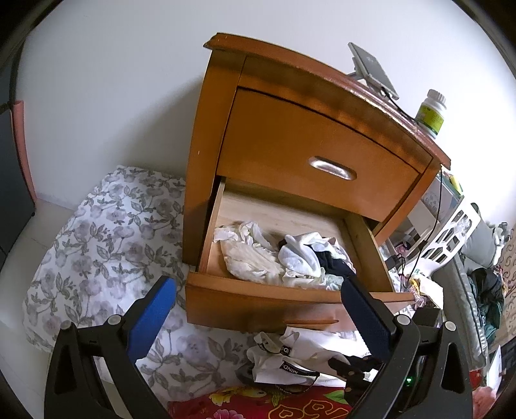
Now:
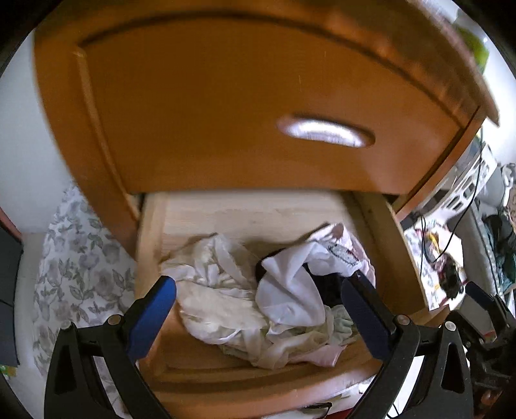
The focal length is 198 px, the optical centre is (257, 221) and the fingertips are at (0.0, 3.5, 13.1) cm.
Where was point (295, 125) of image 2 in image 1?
[315, 161]
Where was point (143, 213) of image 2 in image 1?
[216, 192]
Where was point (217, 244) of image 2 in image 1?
[254, 226]
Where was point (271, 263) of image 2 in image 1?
[289, 236]
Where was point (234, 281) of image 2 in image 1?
[264, 247]
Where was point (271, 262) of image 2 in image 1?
[290, 236]
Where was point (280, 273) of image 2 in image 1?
[295, 240]
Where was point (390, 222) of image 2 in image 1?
[369, 241]
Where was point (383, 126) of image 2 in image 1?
[362, 169]
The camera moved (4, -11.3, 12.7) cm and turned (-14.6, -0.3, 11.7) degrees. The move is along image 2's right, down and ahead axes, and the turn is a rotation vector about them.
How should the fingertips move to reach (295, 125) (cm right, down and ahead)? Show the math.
Match in image 1: (315, 161)
Lens distortion: large, but it mostly cancels out here
Corrected for the turn = (315, 161) rotated by (14.6, 0.3, -11.7) degrees = (303, 87)
Shift in y = 87 - 125 = -38 px
Pixels from centre = 87 - 221 = -134 px
Depth = (focal length * move down - pixels from centre * move ahead) / shift = (198 * (-11.3) - (-134) * 12.7) / (-38) = (-2237.4 - (-1701.8)) / (-38) = -535.6 / (-38) = 14.1 cm
Right of the camera ≈ 3.0 cm
Down from the camera ≈ -7.5 cm
From the fingertips = (right, down, depth) - fingertips = (3.0, -7.5, 14.1) - (0.0, 3.5, 13.1) = (3.0, -11.0, 1.0) cm
Would the fingertips close on that exact spot? no
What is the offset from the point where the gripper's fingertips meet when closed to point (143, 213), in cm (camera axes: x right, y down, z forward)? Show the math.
Match in image 1: (216, 192)
Lens distortion: large, but it mostly cancels out here
Corrected for the turn = (216, 192) rotated by (14.6, 0.3, -11.7) degrees = (204, 147)
Shift in y = 147 - 213 = -66 px
Pixels from centre = 147 - 221 = -74 px
Depth = (focal length * move down - pixels from centre * move ahead) / shift = (198 * (-11.3) - (-74) * 12.7) / (-66) = (-2237.4 - (-939.8)) / (-66) = -1297.6 / (-66) = 19.7 cm
Right of the camera ≈ -12.9 cm
Down from the camera ≈ -0.9 cm
From the fingertips = (right, down, depth) - fingertips = (-12.9, -0.9, 19.7) - (0.0, 3.5, 13.1) = (-12.9, -4.4, 6.6) cm
Would the fingertips close on that exact spot? no
